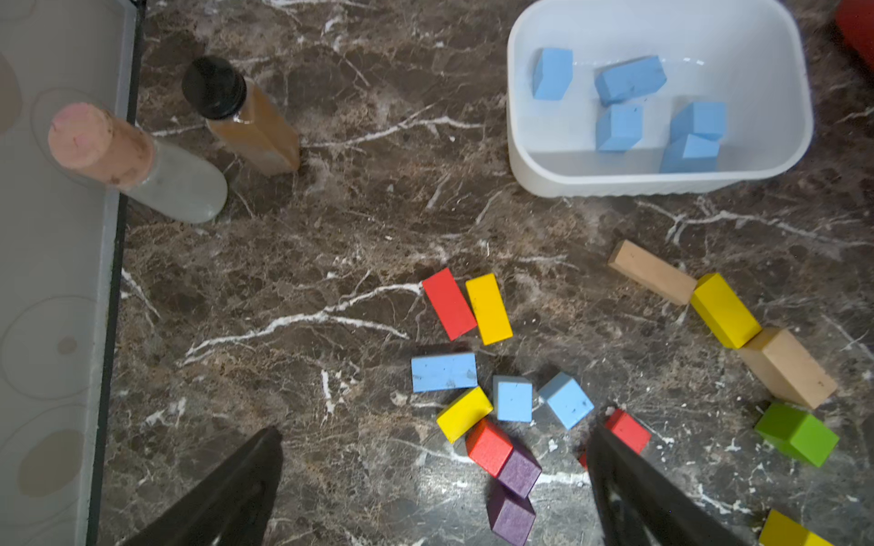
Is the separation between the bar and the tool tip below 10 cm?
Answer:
No.
